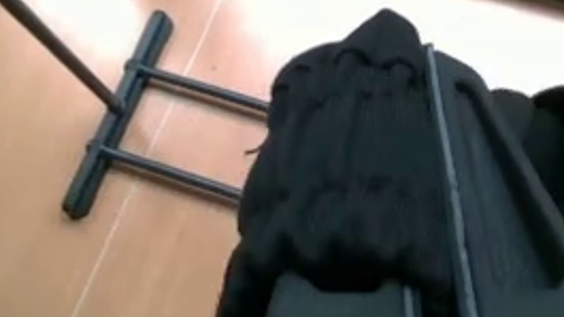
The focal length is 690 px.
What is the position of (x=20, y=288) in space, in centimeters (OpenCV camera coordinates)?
(-42.7, 21.3, 122.0)

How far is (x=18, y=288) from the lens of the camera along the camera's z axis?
1221mm

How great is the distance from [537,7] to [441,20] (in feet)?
0.58

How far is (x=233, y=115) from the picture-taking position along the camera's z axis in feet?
4.09

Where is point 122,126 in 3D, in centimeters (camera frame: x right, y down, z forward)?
(-27.6, -5.8, 126.3)

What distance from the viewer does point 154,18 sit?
1.29 m

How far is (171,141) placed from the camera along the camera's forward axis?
4.109 ft

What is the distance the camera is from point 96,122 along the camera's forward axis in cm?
129.1

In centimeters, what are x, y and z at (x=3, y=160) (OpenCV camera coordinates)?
(-49.0, 0.1, 129.8)

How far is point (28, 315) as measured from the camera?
3.946 ft

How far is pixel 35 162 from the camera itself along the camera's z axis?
4.223ft

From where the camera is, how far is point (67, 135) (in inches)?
50.92

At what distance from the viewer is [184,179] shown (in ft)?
3.95

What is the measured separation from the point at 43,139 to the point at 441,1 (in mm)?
765
